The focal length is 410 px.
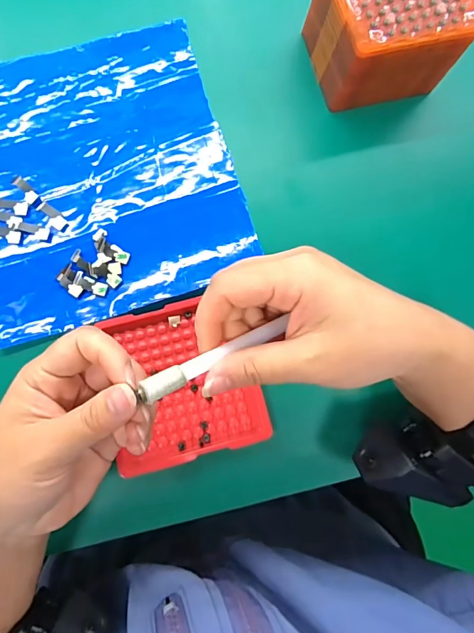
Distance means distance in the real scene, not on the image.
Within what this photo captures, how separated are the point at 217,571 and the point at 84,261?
227 mm

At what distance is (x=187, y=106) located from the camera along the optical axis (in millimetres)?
312

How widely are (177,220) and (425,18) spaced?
213mm

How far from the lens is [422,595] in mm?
276

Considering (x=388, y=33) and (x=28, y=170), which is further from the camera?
(x=28, y=170)

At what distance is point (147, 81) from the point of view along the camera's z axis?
12.29 inches

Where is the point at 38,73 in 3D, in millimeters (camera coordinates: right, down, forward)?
(-163, -199, 308)

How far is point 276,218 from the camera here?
0.304 metres

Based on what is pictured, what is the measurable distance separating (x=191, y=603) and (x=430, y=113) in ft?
1.247

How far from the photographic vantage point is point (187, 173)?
11.95 inches

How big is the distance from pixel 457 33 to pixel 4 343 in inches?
14.49

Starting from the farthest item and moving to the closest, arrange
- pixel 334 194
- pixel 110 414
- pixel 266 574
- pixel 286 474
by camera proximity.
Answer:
pixel 334 194, pixel 286 474, pixel 266 574, pixel 110 414

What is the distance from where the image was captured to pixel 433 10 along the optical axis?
26.4 centimetres

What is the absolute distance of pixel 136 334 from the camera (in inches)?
11.17

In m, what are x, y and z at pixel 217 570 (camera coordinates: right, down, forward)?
(-0.015, 0.165, 0.285)

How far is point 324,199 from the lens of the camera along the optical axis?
0.312 meters

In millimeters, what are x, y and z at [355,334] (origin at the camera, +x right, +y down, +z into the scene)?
(51, 7, 186)

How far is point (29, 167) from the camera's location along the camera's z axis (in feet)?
0.970

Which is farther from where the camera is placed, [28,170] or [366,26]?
[28,170]

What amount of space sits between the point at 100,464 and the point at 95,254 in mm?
142

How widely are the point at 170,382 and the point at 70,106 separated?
25.1cm

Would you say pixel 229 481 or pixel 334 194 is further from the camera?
pixel 334 194

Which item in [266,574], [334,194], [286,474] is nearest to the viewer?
[266,574]
